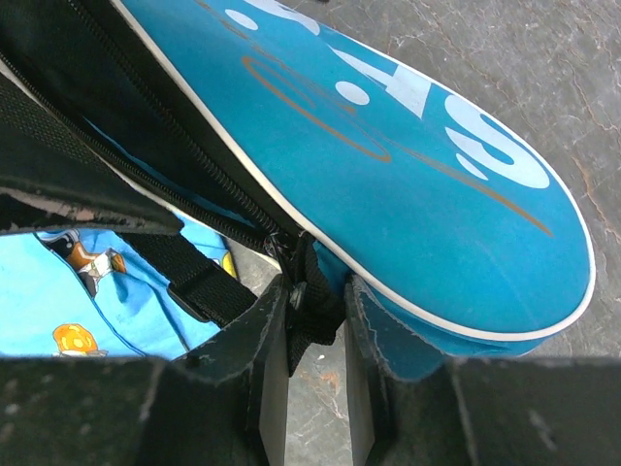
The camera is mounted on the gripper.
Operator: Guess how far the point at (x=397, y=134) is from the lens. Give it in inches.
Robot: 7.8
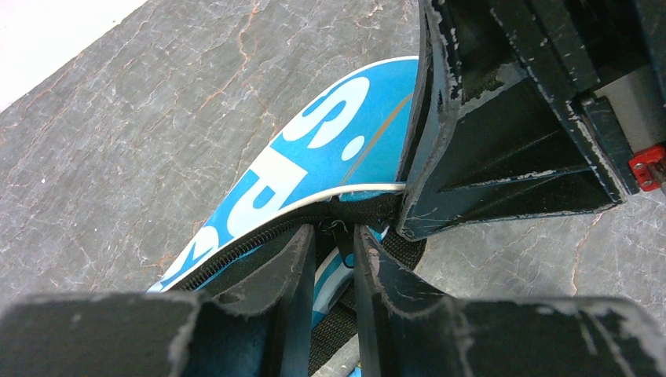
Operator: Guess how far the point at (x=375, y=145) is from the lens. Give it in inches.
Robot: 8.4
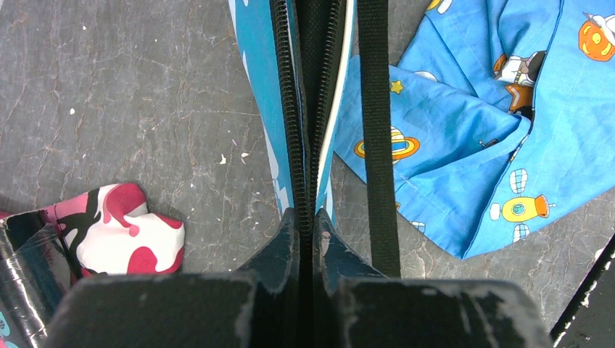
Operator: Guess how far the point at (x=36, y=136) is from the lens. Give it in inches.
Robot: 15.0
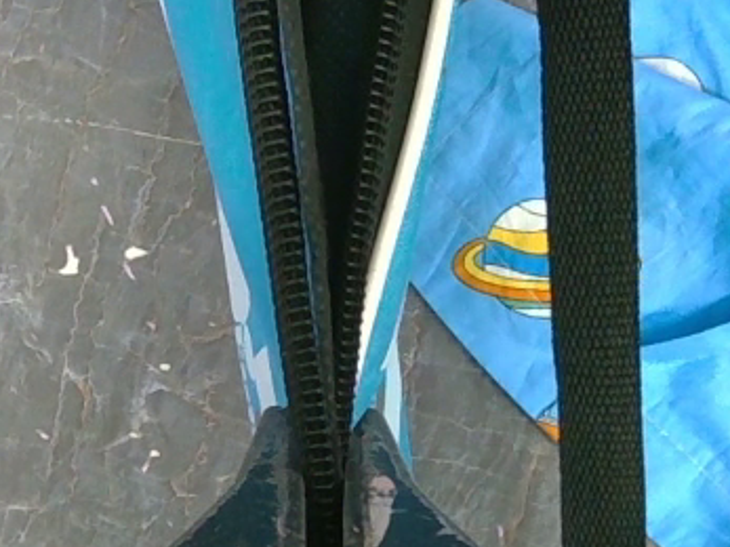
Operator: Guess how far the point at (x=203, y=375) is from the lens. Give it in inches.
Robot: 12.7
